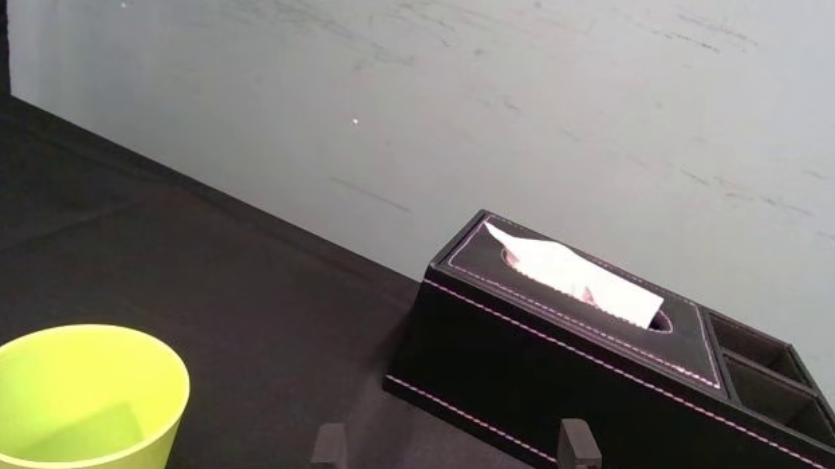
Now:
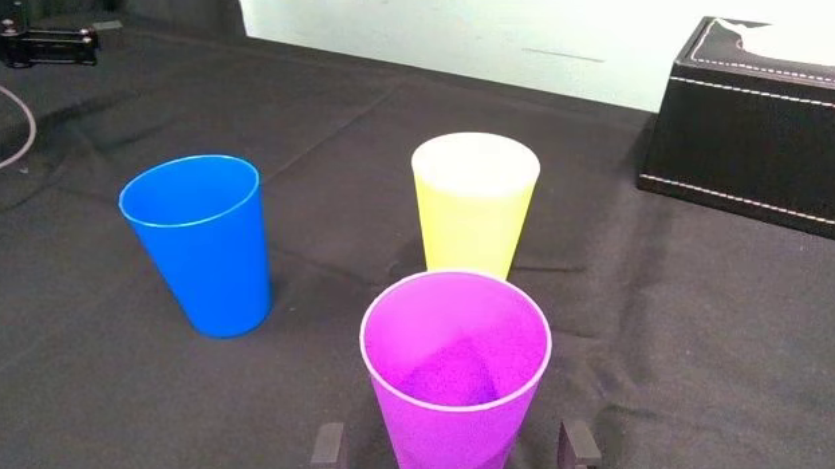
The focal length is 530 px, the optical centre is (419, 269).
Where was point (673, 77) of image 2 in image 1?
[427, 279]
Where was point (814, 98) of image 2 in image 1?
[559, 340]
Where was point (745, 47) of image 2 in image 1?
[507, 260]
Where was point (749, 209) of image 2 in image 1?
[494, 438]
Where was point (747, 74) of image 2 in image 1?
[499, 298]
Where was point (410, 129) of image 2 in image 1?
[135, 258]
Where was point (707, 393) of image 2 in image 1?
out of view
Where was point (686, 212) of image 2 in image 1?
[428, 431]
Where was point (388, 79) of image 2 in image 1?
[142, 184]
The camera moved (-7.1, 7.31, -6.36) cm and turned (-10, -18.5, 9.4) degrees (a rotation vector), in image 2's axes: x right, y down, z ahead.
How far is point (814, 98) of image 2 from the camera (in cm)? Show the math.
Match in image 1: (559, 340)
Lens distortion: small
Corrected for the turn = (559, 340) rotated by (10, 18.5, -9.4) degrees = (769, 207)
Parallax in y = 207 - 98 = 109 px
Pixels from centre = 207 - 269 = -62 px
Depth = (focal length * move down - pixels from centre * move ahead) / parallax = (530 * 7.31 - (-62) * (-6.36)) / 109 = (3874.3 - 394.32) / 109 = 3479.98 / 109 = 31.9 cm
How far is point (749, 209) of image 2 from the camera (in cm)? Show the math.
Match in image 1: (494, 438)
Lens distortion: small
Corrected for the turn = (494, 438) rotated by (10, 18.5, -9.4) degrees = (699, 323)
Parallax in y = 323 - 209 = 114 px
Pixels from centre = 323 - 269 = 54 px
Depth = (focal length * move down - pixels from centre * move ahead) / parallax = (530 * 7.31 - 54 * (-6.36)) / 114 = (3874.3 - (-343.44)) / 114 = 4217.74 / 114 = 37.0 cm
